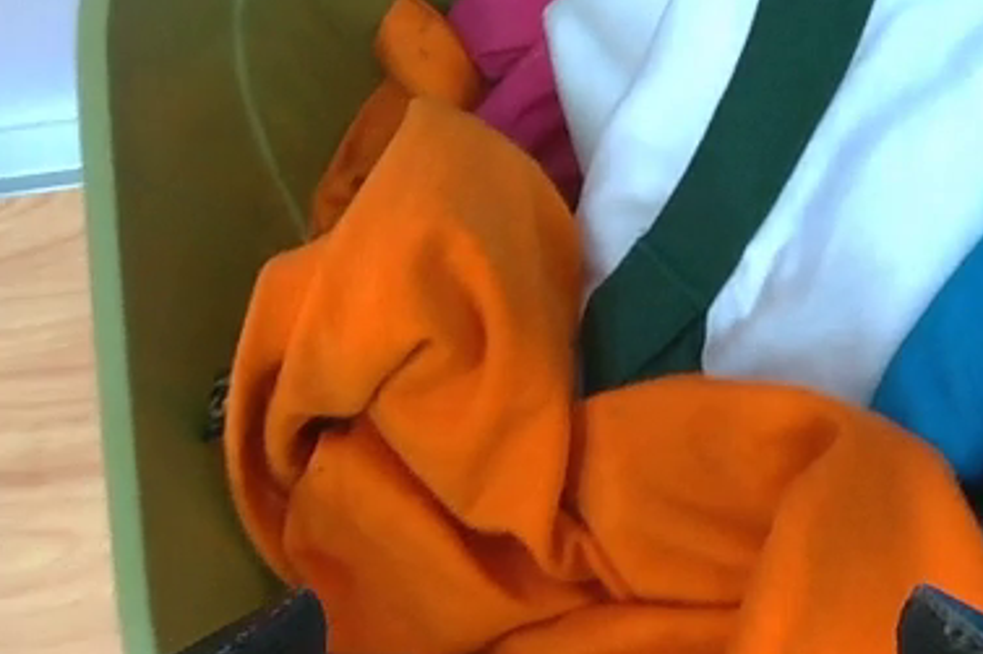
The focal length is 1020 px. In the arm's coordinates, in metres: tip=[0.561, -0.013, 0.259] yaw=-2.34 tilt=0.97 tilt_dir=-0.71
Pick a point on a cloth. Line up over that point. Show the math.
Cloth: at (947, 110)
Spot straight below the gripper: (652, 594)
Error right in the picture ≈ 0.070 m
Error up in the picture ≈ 0.112 m
Picture right, in the arm's axes = (cos(yaw), sin(yaw)) = (cos(-2.34), sin(-2.34)) = (-0.696, -0.718)
Picture up, in the arm's axes = (-sin(yaw), cos(yaw)) = (0.718, -0.696)
Move = error right * picture right + error up * picture up = 0.070 * (-0.696, -0.718) + 0.112 * (0.718, -0.696) = (0.032, -0.128) m
Goal = tip + move = (0.561, -0.013) + (0.032, -0.128) = (0.593, -0.141) m
Length of the move = sqrt(0.032^2 + (-0.128)^2) = 0.132 m
Lined up to begin with (within 0.02 m)? 0.132 >= 0.02, so no
